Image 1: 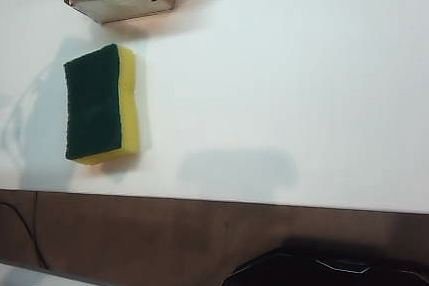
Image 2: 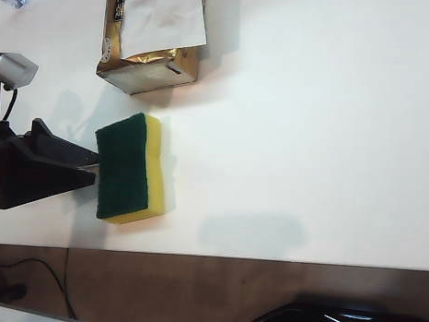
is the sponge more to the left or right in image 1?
Left
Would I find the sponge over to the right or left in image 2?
Left
